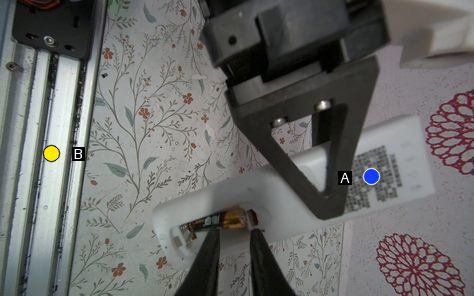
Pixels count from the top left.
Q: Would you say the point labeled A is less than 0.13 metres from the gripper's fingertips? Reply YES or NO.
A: YES.
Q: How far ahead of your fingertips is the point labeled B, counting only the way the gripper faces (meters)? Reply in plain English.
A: 0.134 metres ahead.
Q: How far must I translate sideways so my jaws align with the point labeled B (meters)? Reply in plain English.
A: Something like 0.245 metres to the left.
